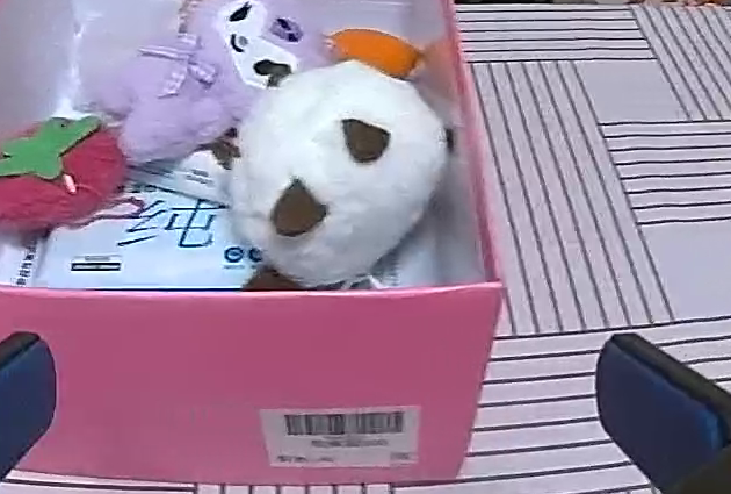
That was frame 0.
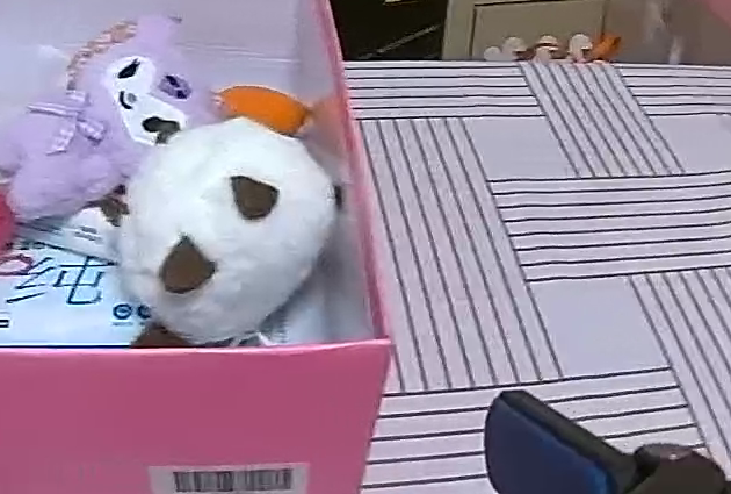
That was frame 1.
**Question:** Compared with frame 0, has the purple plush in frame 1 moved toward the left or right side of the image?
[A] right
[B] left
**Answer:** B

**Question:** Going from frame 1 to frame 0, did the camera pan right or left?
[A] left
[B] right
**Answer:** A

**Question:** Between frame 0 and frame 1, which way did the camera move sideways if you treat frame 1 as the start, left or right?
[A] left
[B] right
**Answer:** A

